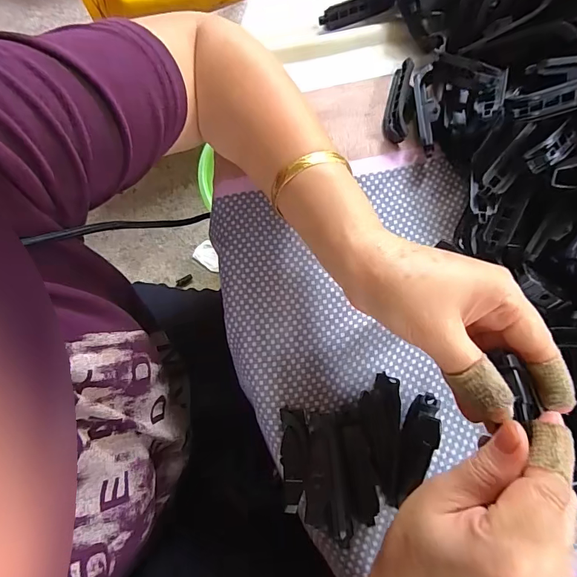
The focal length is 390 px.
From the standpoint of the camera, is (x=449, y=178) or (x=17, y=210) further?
(x=449, y=178)

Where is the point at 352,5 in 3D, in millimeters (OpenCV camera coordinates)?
(55, -243, 338)

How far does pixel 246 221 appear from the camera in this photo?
306mm

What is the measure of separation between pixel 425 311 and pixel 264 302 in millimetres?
133

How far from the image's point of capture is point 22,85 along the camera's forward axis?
0.19 meters

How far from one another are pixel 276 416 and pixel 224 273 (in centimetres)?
11.1

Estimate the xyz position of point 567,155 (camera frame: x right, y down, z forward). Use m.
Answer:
(0.186, -0.089, 0.263)

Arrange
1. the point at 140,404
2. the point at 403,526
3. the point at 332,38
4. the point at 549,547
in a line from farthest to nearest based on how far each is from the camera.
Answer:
the point at 332,38, the point at 140,404, the point at 403,526, the point at 549,547

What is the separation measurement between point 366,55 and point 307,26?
6.1 centimetres

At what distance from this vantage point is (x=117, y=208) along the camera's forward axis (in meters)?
1.22

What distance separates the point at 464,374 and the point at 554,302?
0.413 feet

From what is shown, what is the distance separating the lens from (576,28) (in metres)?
0.26

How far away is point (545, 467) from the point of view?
6.72 inches

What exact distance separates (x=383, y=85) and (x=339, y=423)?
0.27 m

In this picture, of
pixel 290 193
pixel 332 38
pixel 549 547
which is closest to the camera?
pixel 549 547

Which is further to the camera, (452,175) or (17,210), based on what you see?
(452,175)

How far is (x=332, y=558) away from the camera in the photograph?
0.855 feet

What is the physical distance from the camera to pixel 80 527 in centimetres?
24.3

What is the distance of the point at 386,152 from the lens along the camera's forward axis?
1.034 feet

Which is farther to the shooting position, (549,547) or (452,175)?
(452,175)

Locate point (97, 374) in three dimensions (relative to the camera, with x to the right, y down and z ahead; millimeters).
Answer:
(-122, 55, 252)

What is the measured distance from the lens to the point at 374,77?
0.33 meters

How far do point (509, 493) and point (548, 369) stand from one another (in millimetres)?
65
